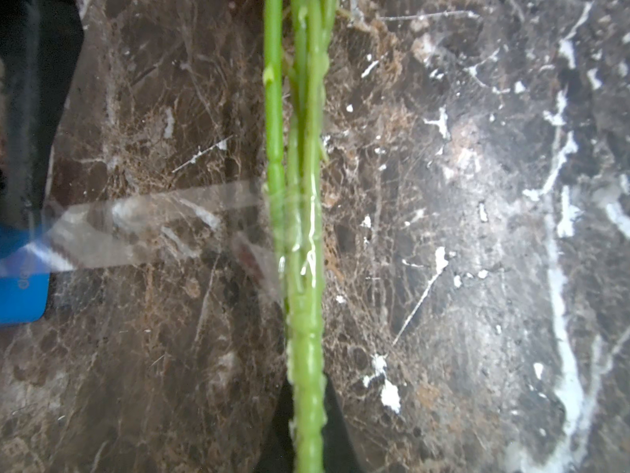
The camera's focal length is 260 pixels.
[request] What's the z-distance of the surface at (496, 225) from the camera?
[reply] Around 11.4 cm.
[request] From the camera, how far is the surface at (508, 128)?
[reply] Around 11.9 cm.
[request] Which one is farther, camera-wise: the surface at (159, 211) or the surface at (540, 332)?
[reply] The surface at (159, 211).
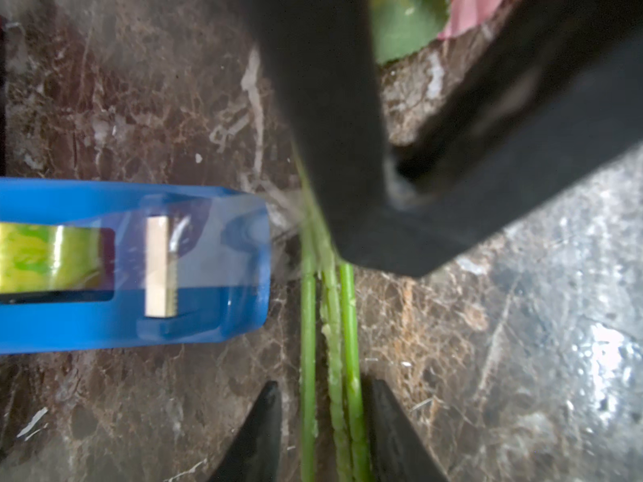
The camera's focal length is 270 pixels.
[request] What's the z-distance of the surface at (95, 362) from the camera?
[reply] Around 13.3 cm.
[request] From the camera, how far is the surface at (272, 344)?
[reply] Around 10.9 cm.
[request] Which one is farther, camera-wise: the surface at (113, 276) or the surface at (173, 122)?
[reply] The surface at (173, 122).
